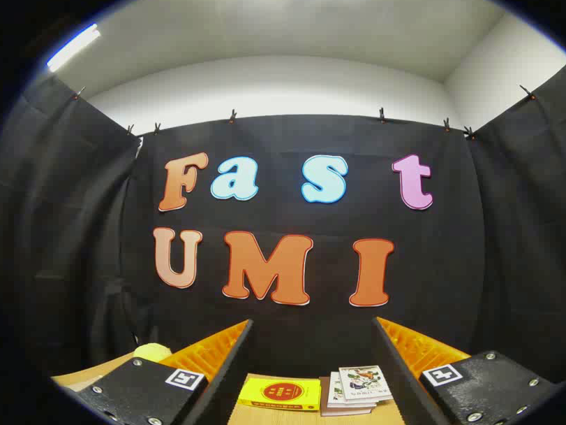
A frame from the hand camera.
Q: Between pixel (493,265) and pixel (420,127), which is at greater depth? Tell me briefly.
A: pixel (420,127)
Q: the depth at pixel (422,170)? No need to be exact. Tell me briefly.
A: 891 millimetres from the camera.
Q: How much distance separates the camera from pixel (414,291)? No need to be exact. Tell me briefly.
A: Close to 735 millimetres.
Q: For this image, determine the depth of pixel (151,138). No need to be exact. Answer in a sentence.
A: It's 1322 millimetres away.
Q: how far away is pixel (167,278) from the camera in this shot
No need to be exact. Tell me briefly.
A: Roughly 983 millimetres from the viewpoint.
Q: Find the depth of pixel (234,282). No need to be exact. Tell me briefly.
A: Roughly 896 millimetres.
